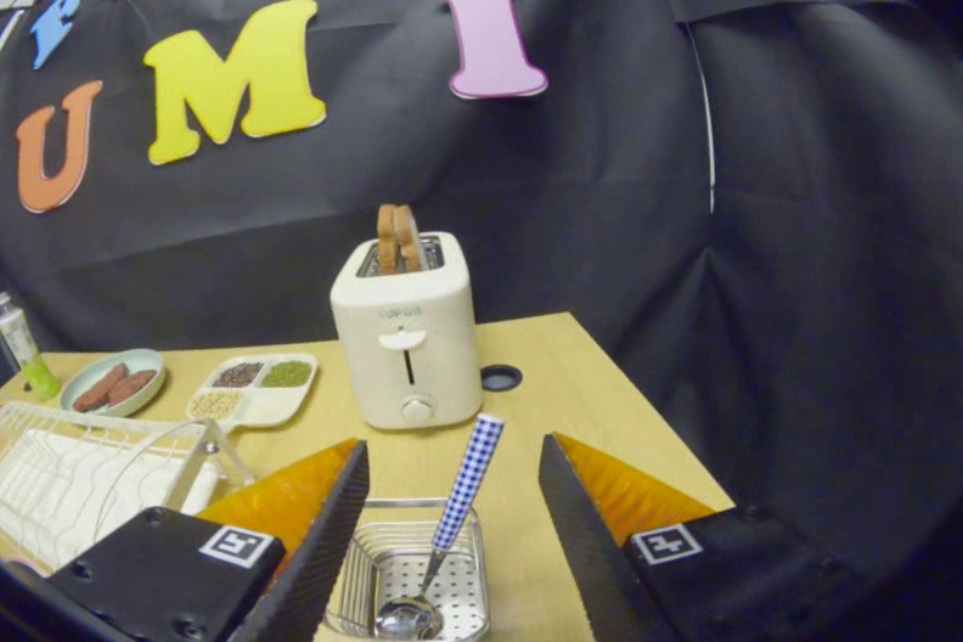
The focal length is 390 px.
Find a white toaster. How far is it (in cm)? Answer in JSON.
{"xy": [405, 310], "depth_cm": 31.3}
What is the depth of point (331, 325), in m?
0.669
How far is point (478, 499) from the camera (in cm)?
27.5
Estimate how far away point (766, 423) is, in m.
0.509
